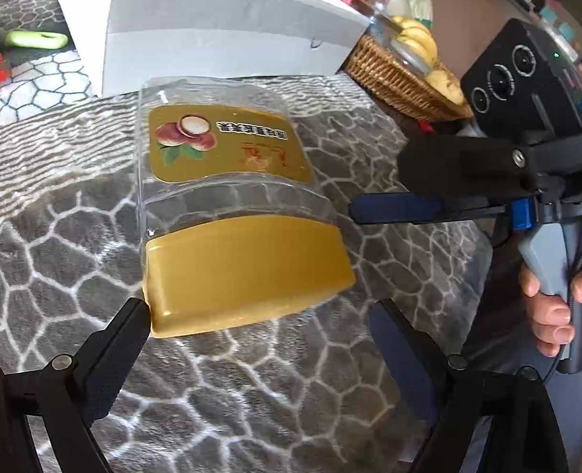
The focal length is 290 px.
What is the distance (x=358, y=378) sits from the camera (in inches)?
6.50

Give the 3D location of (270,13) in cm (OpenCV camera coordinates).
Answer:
(-1.2, -18.9, 19.6)

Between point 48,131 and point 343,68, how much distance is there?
40.4 centimetres

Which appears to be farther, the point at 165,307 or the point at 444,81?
the point at 444,81

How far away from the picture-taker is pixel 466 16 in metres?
1.057

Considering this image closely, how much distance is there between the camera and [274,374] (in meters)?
0.145

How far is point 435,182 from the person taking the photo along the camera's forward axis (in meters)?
0.077

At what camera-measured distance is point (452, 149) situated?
7.5 cm

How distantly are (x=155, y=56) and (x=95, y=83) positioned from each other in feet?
0.171

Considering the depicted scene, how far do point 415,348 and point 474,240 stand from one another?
30.8 centimetres

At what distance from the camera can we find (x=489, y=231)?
14.17 inches

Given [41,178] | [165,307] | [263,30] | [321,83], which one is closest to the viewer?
[165,307]

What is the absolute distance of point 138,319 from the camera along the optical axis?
0.311 feet

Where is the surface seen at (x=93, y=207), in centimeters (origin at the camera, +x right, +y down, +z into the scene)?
(-11.3, -1.5, 13.9)

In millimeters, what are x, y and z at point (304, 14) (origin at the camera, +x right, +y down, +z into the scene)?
(18, -209, 220)

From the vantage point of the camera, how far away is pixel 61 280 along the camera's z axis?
114 millimetres

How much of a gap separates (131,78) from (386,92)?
0.354m

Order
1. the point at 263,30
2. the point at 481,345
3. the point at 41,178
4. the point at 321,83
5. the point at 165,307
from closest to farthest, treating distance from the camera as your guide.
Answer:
1. the point at 165,307
2. the point at 41,178
3. the point at 263,30
4. the point at 481,345
5. the point at 321,83

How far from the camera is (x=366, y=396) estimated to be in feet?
0.530

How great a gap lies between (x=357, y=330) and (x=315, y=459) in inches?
3.44

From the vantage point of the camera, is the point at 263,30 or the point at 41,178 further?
the point at 263,30

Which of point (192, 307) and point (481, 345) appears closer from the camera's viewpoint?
point (192, 307)

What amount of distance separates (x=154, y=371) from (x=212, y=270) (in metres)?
0.064
